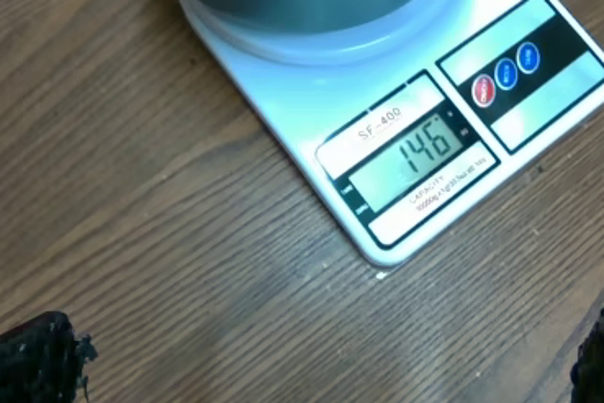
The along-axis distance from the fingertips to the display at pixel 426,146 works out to 14.6 cm.
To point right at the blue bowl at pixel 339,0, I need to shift 0.1 cm right and 3.9 cm up.
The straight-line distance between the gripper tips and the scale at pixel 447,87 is 17.3 cm.
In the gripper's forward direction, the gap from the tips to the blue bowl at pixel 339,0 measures 12.0 cm.
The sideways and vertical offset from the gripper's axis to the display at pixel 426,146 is 4.0 cm right and 3.0 cm down.
